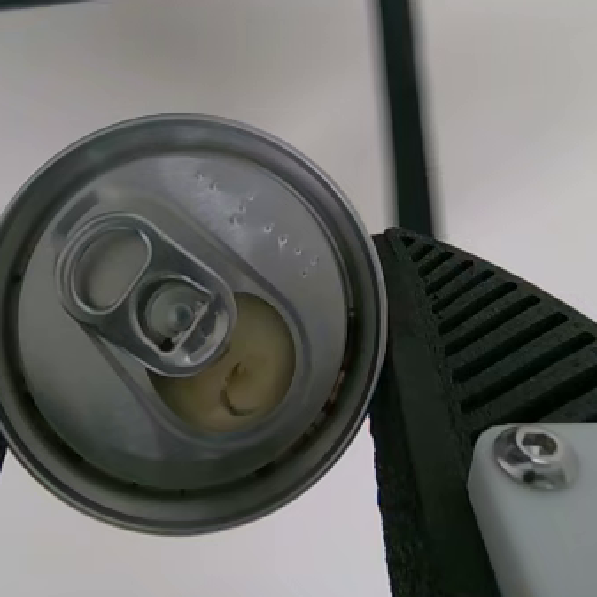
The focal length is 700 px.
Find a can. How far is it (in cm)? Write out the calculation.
Position in the image: (178, 302)
Edges: (178, 116), (178, 532)
Size in the image = 532 - 116 = 416 px
Physical size ~ 5.5 cm
Distance = focal length * physical size / size in the image = 700 * 5.5 / 416 = 9.3 cm
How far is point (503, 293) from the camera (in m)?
0.096
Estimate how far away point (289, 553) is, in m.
0.274
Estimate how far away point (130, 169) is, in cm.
9.8
